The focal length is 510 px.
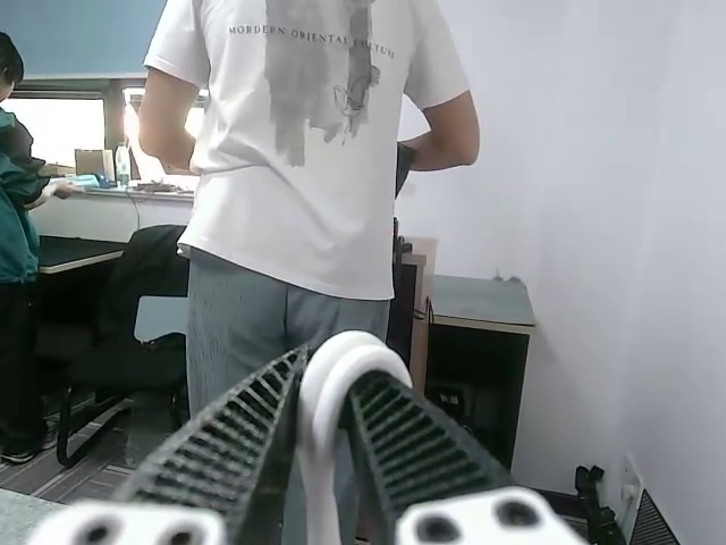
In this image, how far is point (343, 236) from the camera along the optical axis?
2.410 ft

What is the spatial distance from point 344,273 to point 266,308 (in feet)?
0.406

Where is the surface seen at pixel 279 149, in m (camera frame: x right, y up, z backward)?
(-0.104, 0.163, -0.704)

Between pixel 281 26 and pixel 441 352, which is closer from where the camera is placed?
pixel 281 26

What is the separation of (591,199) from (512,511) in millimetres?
1596

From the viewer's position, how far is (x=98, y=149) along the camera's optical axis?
85.45 inches

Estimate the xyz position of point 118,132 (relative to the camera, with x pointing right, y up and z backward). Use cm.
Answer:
(-98.0, 56.1, -213.2)

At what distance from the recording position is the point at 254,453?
0.093 metres

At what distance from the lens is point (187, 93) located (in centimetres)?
76.5

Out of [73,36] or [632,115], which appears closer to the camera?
[632,115]

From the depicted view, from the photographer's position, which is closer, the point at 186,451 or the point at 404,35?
the point at 186,451

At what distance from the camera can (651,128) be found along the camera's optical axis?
141.6cm

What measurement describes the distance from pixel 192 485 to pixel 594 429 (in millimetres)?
1732

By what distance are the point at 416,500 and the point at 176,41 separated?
2.532ft

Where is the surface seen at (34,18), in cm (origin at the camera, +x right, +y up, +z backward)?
(-135.0, 104.8, -215.2)

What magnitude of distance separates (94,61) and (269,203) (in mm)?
1831

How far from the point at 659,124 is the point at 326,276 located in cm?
115.8

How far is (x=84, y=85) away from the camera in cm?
213.2

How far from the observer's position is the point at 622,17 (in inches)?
55.87

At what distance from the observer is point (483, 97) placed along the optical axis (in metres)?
1.594

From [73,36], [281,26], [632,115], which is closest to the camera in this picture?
[281,26]

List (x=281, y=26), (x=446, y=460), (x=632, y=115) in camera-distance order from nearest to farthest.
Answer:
(x=446, y=460) → (x=281, y=26) → (x=632, y=115)

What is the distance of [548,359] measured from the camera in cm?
161.4
